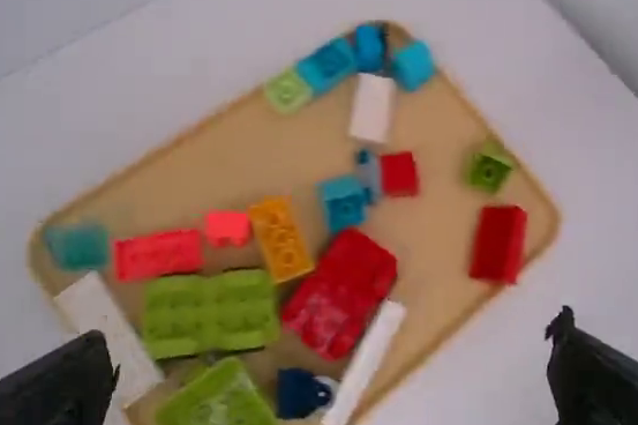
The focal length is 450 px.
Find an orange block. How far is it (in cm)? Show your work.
Position in the image: (285, 250)
Opposite edges: (264, 201), (296, 277)
Size in the image = √((296 − 264)² + (277 − 201)²) = 82 px
Actual size ≈ 6.5 cm
Depth = focal length × actual size / size in the image = 450 × 6.5 / 82 = 35.7 cm
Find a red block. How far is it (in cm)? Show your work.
Position in the image: (500, 232)
Opposite edges: (493, 280), (505, 206)
Size in the image = √((505 − 493)² + (280 − 206)²) = 75 px
Actual size ≈ 6.3 cm
Depth = focal length × actual size / size in the image = 450 × 6.3 / 75 = 37.8 cm
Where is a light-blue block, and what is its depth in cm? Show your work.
Position in the image: (331, 64)
Opposite edges: (318, 50), (340, 83)
Size in the image = √((340 − 318)² + (83 − 50)²) = 40 px
Actual size ≈ 3.5 cm
Depth = focal length × actual size / size in the image = 450 × 3.5 / 40 = 39.4 cm
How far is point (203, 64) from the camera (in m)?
0.416
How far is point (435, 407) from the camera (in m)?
0.355
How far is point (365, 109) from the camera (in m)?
0.402
